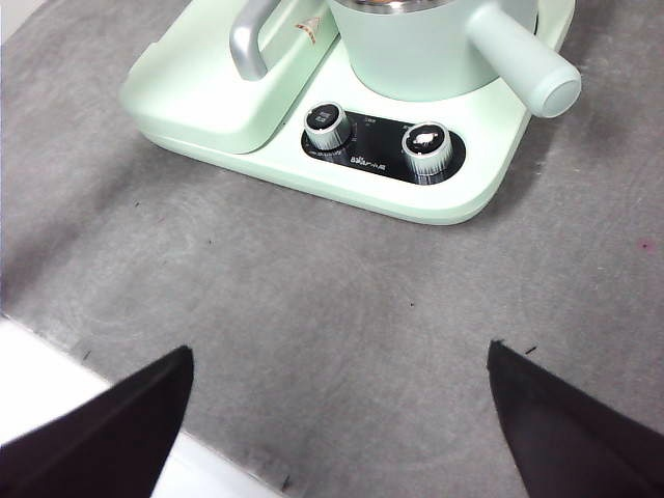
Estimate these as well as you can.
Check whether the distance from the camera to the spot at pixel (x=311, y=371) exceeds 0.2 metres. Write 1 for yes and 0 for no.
1
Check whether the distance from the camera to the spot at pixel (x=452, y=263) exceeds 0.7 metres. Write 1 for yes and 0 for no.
0
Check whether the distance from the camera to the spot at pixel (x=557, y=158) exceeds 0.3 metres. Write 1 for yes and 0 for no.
1
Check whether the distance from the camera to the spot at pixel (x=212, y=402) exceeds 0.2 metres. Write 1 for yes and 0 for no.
1
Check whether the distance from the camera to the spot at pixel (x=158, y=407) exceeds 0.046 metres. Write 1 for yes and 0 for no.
1
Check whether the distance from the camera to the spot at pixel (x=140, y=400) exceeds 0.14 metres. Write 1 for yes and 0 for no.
0
